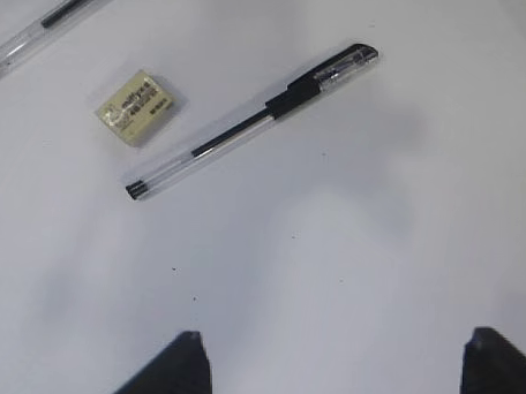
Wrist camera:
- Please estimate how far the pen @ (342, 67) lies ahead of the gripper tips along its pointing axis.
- About 21.6 centimeters
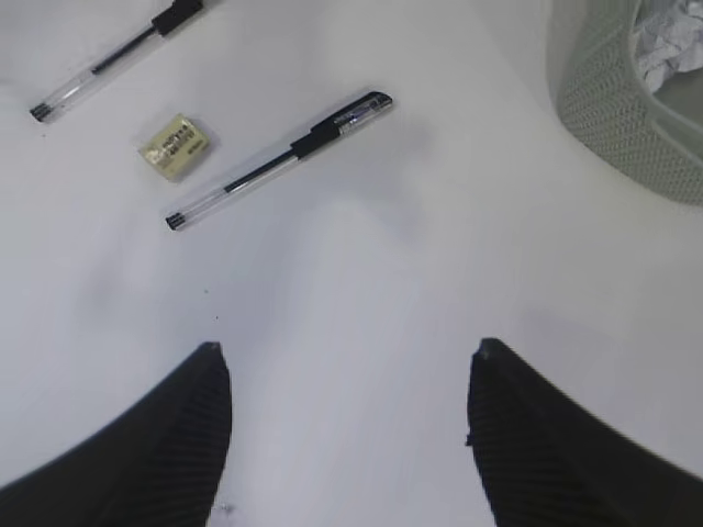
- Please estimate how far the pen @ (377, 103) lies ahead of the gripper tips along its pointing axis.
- About 23.1 centimeters
